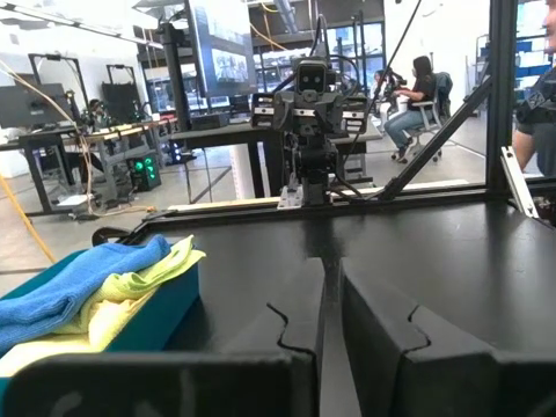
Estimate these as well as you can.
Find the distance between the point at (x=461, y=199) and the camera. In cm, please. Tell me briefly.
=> The point at (x=461, y=199) sits about 73.4 centimeters away.
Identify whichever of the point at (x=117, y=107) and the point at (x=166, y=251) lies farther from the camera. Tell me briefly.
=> The point at (x=117, y=107), I'd say.
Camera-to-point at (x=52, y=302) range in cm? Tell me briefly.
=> About 33.6 centimeters.
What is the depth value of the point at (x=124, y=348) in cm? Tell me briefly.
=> That's 33.4 centimeters.
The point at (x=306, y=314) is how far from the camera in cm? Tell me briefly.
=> About 7.0 centimeters from the camera.
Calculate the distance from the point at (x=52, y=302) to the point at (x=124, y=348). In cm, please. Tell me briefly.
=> Roughly 7.4 centimeters.
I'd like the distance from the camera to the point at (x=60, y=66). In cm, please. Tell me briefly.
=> It's roughly 452.6 centimeters from the lens.
